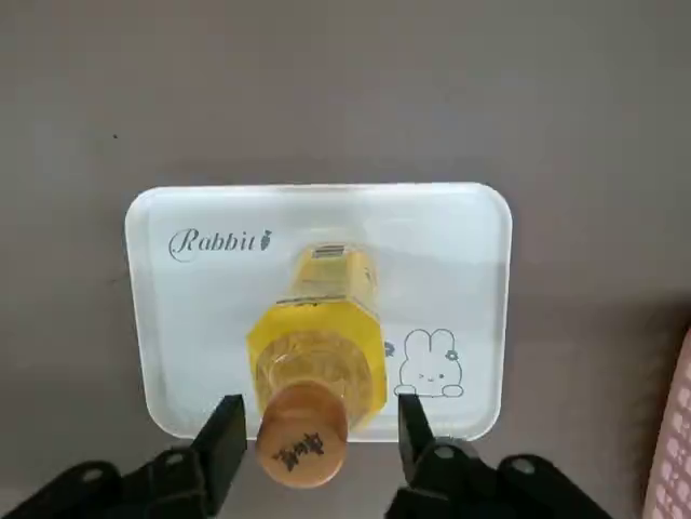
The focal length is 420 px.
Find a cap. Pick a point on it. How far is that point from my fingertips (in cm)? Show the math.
Where the fingertips would meet: pixel (323, 408), depth: about 15.6 cm
Cap: pixel (303, 431), depth: about 13.1 cm
Forward = object depth - fingertip depth = 13.1 - 15.6 = -2.5 cm
Right of the fingertips: about -0.5 cm
Down from the fingertips: about -0.1 cm
Distance = sqrt(forward^2 + right^2 + down^2) = sqrt((-2.5)^2 + (-0.5)^2 + (-0.1)^2) = 2.6 cm
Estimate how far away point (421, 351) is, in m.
0.353
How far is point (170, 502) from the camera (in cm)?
8.3
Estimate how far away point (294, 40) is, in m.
0.310
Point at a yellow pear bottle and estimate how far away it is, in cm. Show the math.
Position in the image: (315, 346)
Edge pixels: (252, 370), (383, 360)
Size in the image = sqrt((383 - 252)^2 + (370 - 360)^2) = 131 px
Physical size: about 5.4 cm
Depth = focal length * physical size / size in the image = 420 * 5.4 / 131 = 17.3 cm
